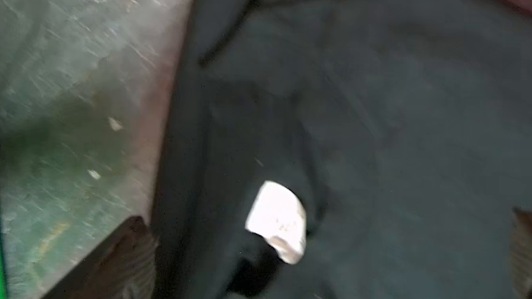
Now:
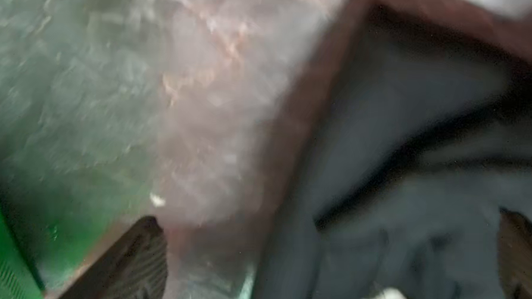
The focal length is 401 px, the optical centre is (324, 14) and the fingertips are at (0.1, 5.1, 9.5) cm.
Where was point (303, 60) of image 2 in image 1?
out of view
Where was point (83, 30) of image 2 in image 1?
out of view
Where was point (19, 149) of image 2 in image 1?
[15, 78]
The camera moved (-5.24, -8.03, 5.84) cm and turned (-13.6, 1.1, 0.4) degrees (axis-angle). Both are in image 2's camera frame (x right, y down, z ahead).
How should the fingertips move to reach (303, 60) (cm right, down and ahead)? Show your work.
In image 1: out of view, so can't triangulate
Depth by eye ≈ 11.6 cm
Right of the camera = (x - centre x) * depth / focal length = (303 - 324) * 11.6 / 401 = -0.6 cm
Down from the camera = (y - centre y) * depth / focal length = (60 - 14) * 11.6 / 401 = 1.3 cm
From the fingertips = (right, down, depth) - fingertips = (-0.6, 1.3, 11.6) - (0.1, 5.1, 9.5) = (-0.7, -3.8, 2.1) cm
If I closed now, would that point be between the fingertips? no
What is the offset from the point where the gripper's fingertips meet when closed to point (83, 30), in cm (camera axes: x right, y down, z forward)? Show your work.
In image 1: out of view, so can't triangulate
Depth by eye ≈ 12.7 cm
Right of the camera = (x - centre x) * depth / focal length = (83 - 324) * 12.7 / 401 = -7.6 cm
Down from the camera = (y - centre y) * depth / focal length = (30 - 14) * 12.7 / 401 = 0.5 cm
From the fingertips = (right, down, depth) - fingertips = (-7.6, 0.5, 12.7) - (0.1, 5.1, 9.5) = (-7.7, -4.6, 3.2) cm
If I closed now, would that point be between the fingertips? no
